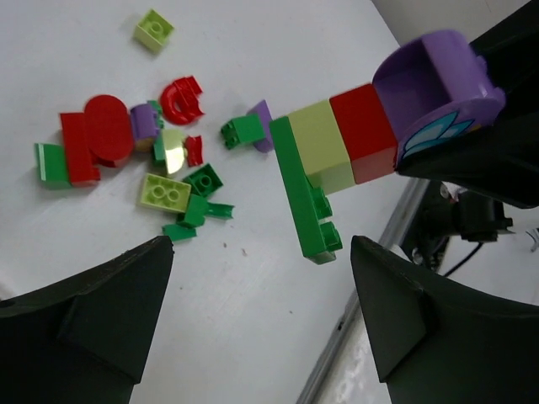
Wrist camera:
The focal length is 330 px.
Question: To push the red plastic brick seen at (367, 135) closer to the lime-green plastic brick seen at (163, 194), which way in the camera image should the gripper shove it, left or right?
Answer: left

Question: If this photo were flipped vertically, which side would the lime-green plastic brick seen at (163, 194) be on, left or right?
Answer: left

Question: Which of the red plastic brick seen at (367, 135) or the lime-green plastic brick seen at (163, 194) could the wrist camera touch with a shorter straight move?
Answer: the red plastic brick

